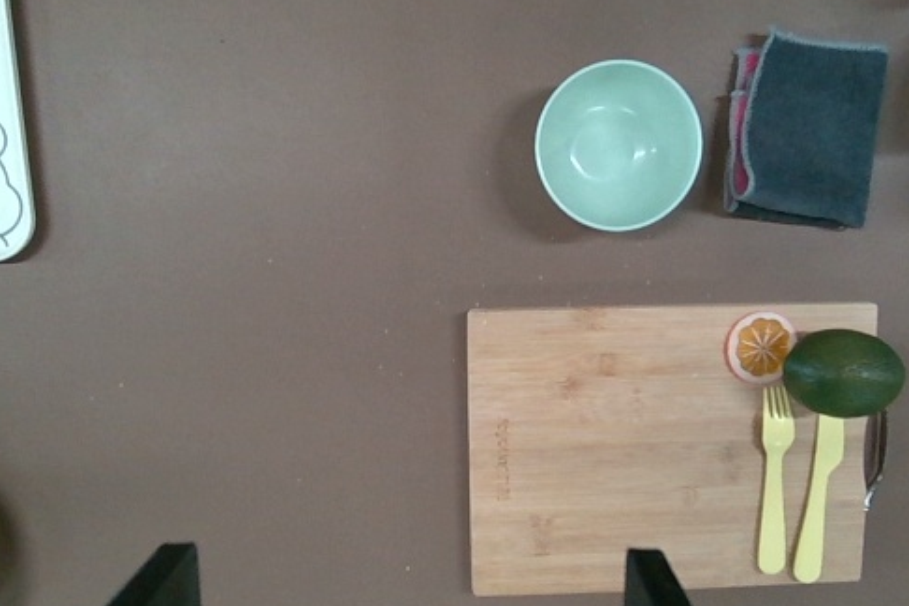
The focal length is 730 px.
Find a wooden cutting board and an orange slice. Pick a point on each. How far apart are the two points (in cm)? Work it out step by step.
Wooden cutting board: pixel (618, 429), depth ~ 58.0 cm
Orange slice: pixel (758, 346), depth ~ 57.0 cm
Gap in the image plane ~ 12.8 cm
Depth gap = 58.0 - 57.0 = 1.0 cm
Distance = sqrt(gap in the image plane**2 + depth gap**2) = sqrt(12.8**2 + 1.0**2) = 12.8 cm
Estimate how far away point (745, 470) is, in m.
0.59
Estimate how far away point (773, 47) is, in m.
0.54
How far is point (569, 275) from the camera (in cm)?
57.6
